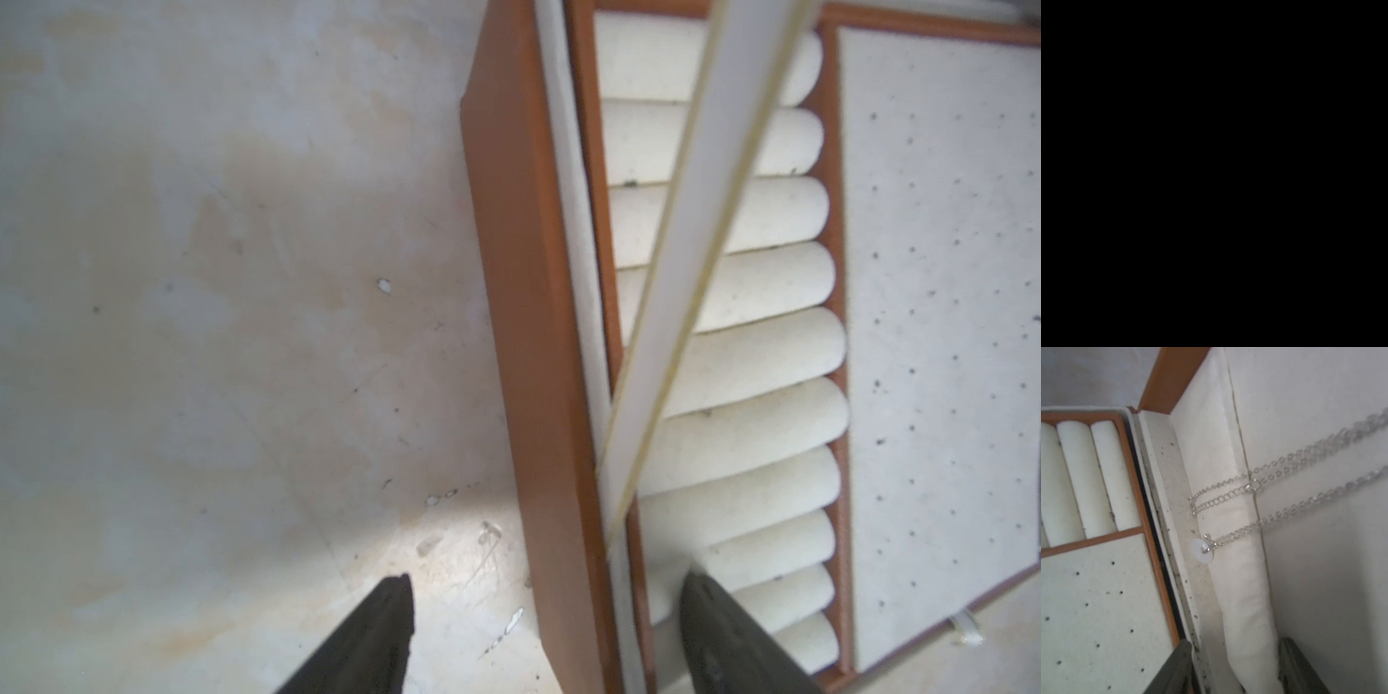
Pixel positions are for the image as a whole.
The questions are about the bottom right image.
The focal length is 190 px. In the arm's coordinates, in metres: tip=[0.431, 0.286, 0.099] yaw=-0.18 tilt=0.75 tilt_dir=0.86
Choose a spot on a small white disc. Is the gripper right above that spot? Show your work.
Small white disc: at (1198, 549)
Where the gripper would land: (1229, 637)
Gap right in the image ≈ -0.017 m
Gap up in the image ≈ 0.043 m
Image right, in the arm's axes = (cos(yaw), sin(yaw)) = (cos(-0.18), sin(-0.18)) = (0.984, -0.179)
Image up, in the arm's axes = (-sin(yaw), cos(yaw)) = (0.179, 0.984)
Move = gap right * image right + gap up * image up = -0.017 * (0.984, -0.179) + 0.043 * (0.179, 0.984) = (-0.009, 0.045) m
Target = tip + move = (0.431, 0.286) + (-0.009, 0.045) = (0.422, 0.331) m
Length of the move = sqrt((-0.009)^2 + 0.045^2) = 0.046 m
Lined up (within 0.02 m)? 0.046 >= 0.02, so no
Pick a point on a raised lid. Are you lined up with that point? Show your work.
Raised lid: at (1380, 586)
Where the gripper would land: (1229, 637)
Gap right in the image ≈ 0.027 m
Gap up in the image ≈ 0.029 m
Image right, in the arm's axes = (cos(yaw), sin(yaw)) = (cos(-0.18), sin(-0.18)) = (0.984, -0.179)
Image up, in the arm's axes = (-sin(yaw), cos(yaw)) = (0.179, 0.984)
Move = gap right * image right + gap up * image up = 0.027 * (0.984, -0.179) + 0.029 * (0.179, 0.984) = (0.032, 0.024) m
Target = tip + move = (0.431, 0.286) + (0.032, 0.024) = (0.463, 0.310) m
Length of the move = sqrt(0.032^2 + 0.024^2) = 0.040 m
Lined up (within 0.02 m)? 0.040 >= 0.02, so no
